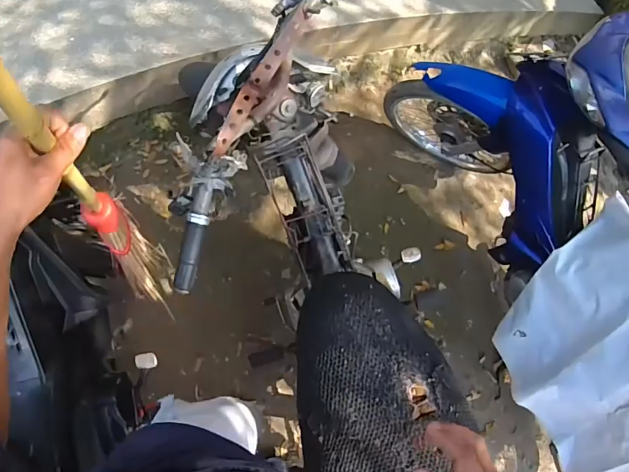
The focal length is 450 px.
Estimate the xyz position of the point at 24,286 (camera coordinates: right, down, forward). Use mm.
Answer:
(-556, 94, 741)

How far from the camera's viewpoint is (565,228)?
3.695 ft

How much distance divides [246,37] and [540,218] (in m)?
1.056

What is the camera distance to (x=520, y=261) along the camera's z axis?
1277mm

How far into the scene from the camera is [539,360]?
1099 mm

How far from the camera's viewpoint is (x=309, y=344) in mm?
774

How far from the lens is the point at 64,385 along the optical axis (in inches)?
31.96

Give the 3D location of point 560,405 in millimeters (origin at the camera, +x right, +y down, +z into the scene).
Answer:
(716, 439, 1067)

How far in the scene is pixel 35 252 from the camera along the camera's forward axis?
2.475 ft

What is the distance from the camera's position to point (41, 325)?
789 millimetres

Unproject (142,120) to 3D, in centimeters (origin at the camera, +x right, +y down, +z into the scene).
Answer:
(-60.6, -42.8, 151.4)

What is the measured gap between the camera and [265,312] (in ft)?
4.598

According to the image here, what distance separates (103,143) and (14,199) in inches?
52.21

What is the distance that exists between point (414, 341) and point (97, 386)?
0.688m

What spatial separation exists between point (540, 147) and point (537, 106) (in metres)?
0.113

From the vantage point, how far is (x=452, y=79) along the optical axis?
3.951 ft
